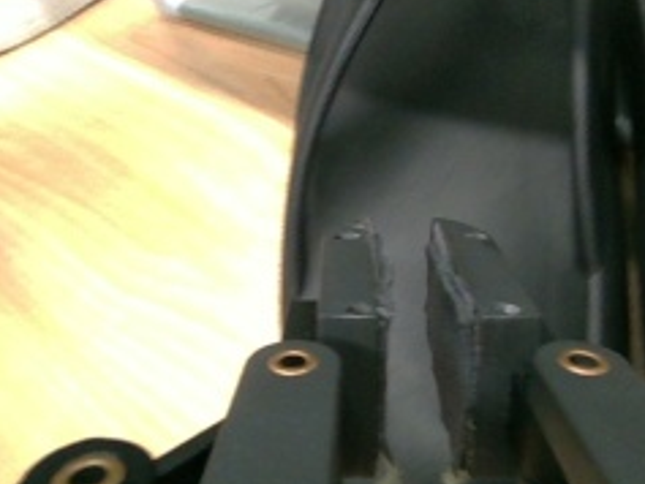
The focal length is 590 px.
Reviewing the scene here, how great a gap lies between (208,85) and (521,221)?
0.193m

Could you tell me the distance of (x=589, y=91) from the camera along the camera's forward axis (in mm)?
165

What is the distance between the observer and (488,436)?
2.99 inches

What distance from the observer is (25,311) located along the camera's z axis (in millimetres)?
245

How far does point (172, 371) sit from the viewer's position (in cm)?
20.4

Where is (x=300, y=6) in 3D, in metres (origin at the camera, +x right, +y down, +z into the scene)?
(-0.010, -0.117, 0.294)

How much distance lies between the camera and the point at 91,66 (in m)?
0.344

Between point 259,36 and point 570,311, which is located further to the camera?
point 259,36

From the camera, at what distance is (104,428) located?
20.0 cm

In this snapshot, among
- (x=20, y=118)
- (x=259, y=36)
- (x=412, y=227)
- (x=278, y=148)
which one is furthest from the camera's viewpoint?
(x=20, y=118)

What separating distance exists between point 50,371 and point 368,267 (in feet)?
0.586

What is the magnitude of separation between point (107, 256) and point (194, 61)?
12.1 cm

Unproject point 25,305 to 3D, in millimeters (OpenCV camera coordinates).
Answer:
(-120, 26, 248)

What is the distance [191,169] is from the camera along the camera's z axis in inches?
10.32

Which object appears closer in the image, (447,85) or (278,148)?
(447,85)

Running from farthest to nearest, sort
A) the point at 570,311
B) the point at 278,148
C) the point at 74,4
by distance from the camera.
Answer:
1. the point at 74,4
2. the point at 278,148
3. the point at 570,311

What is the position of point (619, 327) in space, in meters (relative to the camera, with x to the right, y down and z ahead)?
(0.062, 0.018, 0.121)

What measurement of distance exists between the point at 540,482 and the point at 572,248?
81 millimetres

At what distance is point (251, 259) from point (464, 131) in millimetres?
90

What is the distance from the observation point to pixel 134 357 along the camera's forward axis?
21.3cm

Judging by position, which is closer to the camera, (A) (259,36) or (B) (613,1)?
(B) (613,1)

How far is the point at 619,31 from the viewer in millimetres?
178
